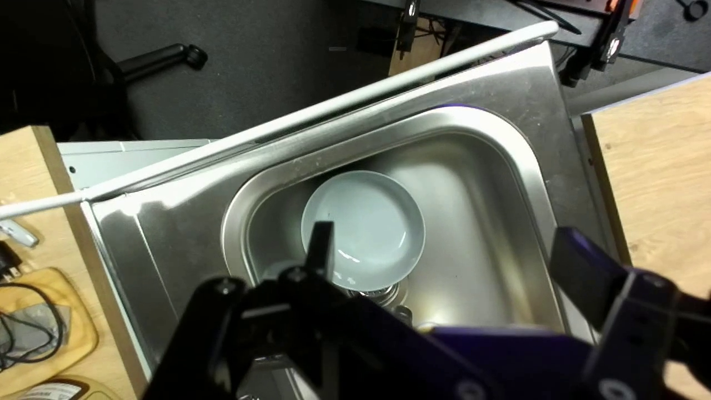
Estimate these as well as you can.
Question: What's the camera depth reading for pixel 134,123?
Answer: Roughly 1374 millimeters

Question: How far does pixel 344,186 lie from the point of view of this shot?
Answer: Roughly 624 millimeters

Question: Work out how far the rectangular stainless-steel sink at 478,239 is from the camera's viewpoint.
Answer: Roughly 633 millimeters

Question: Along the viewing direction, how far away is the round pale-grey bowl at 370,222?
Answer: Roughly 641 millimeters

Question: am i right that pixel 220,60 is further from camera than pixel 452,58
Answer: Yes

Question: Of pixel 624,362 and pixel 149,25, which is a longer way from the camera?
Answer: Pixel 149,25

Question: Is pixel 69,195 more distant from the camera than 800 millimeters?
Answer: No

